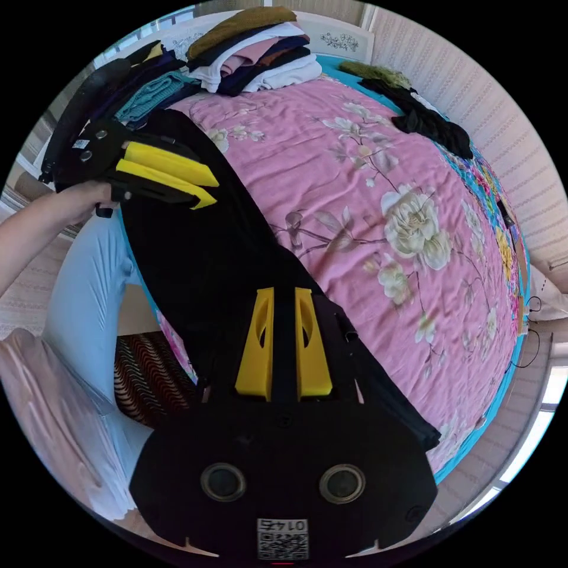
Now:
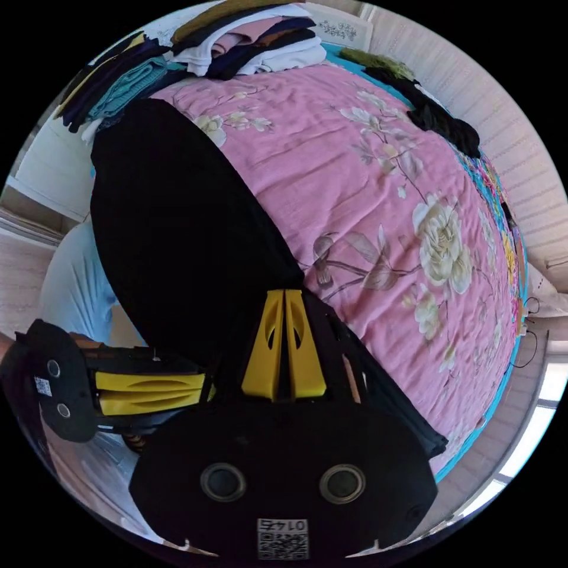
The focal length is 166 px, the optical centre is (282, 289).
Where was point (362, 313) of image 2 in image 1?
[325, 271]
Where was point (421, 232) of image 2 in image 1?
[389, 214]
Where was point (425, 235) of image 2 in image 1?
[393, 216]
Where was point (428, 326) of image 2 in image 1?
[395, 291]
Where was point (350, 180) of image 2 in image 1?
[322, 174]
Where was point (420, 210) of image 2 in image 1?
[390, 197]
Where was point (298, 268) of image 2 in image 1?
[272, 233]
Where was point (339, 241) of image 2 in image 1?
[308, 216]
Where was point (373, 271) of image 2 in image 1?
[335, 239]
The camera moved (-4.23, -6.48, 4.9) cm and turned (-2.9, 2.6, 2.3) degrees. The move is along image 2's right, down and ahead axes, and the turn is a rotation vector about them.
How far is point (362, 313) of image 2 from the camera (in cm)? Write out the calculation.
In image 1: (325, 271)
Lens distortion: too large to triangulate
Estimated depth ≈ 17.0 cm
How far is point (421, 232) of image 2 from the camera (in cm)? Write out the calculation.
In image 1: (389, 214)
Lens distortion: too large to triangulate
Estimated depth ≈ 19.4 cm
